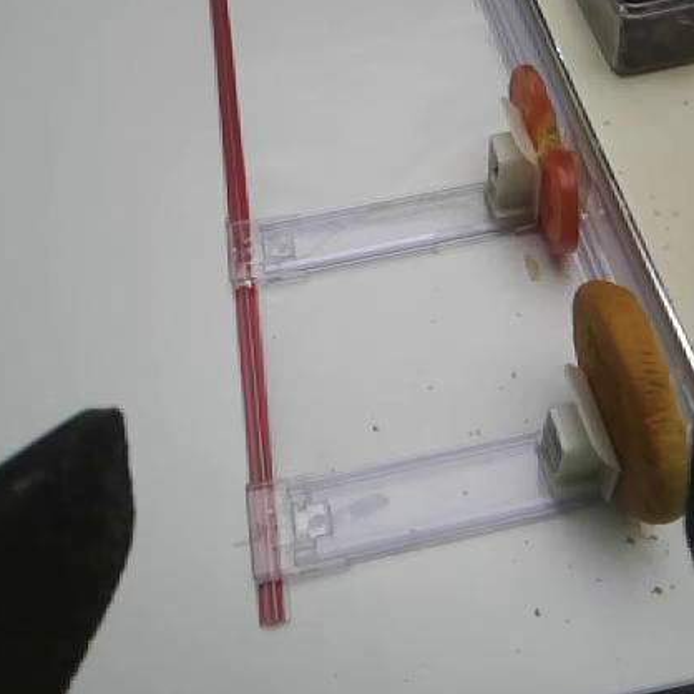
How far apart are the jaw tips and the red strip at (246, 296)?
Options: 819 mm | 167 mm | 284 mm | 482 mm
284 mm
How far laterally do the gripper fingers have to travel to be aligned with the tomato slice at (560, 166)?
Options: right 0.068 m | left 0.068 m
right 0.068 m
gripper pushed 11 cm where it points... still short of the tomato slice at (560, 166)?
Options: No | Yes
Yes
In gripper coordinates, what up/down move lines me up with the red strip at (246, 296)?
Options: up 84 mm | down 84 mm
down 84 mm
